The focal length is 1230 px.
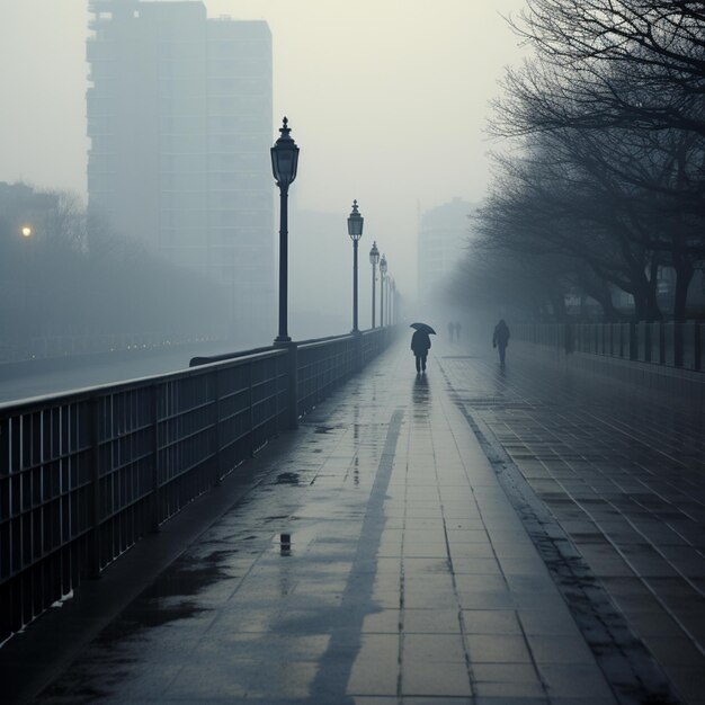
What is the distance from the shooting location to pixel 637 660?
207 inches

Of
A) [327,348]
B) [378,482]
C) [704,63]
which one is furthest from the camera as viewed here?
[327,348]

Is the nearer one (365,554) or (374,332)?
(365,554)

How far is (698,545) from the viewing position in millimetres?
8156

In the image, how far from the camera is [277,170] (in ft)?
61.7

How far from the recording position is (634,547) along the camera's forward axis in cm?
804

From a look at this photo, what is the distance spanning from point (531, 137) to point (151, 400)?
1316 inches

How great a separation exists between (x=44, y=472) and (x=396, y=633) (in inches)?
75.8

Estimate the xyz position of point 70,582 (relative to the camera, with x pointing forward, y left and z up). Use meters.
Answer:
(6.64, 1.52, -1.24)

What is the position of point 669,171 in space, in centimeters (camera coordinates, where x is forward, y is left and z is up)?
(3278, -845, 482)

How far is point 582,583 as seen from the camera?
6.86m

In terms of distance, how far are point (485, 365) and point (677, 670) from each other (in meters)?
41.6

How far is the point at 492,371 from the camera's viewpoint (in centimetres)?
4078

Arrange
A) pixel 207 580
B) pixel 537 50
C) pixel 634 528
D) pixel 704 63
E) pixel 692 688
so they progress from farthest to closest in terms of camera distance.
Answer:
pixel 537 50
pixel 704 63
pixel 634 528
pixel 207 580
pixel 692 688

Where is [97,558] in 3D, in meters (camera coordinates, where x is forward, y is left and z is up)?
(7.09, 1.47, -1.19)

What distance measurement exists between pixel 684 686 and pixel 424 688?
103 cm

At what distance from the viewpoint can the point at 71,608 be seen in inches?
247

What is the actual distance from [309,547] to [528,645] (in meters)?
2.73

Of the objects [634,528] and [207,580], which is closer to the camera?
[207,580]

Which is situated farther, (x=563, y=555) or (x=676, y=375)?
(x=676, y=375)

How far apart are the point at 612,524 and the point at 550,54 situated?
1136 centimetres

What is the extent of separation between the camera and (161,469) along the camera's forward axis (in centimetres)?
892

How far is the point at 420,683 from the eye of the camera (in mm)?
4934
